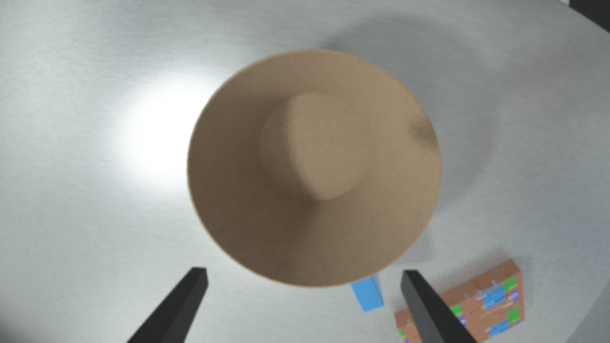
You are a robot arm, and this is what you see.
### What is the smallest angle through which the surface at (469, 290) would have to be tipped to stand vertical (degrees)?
0

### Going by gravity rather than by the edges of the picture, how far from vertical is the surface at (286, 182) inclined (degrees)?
90

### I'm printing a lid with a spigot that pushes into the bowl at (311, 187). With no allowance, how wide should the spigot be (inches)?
6.7

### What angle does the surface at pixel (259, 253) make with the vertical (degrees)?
20

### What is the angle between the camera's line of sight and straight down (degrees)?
21

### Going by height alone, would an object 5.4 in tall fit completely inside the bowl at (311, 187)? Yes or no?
No.

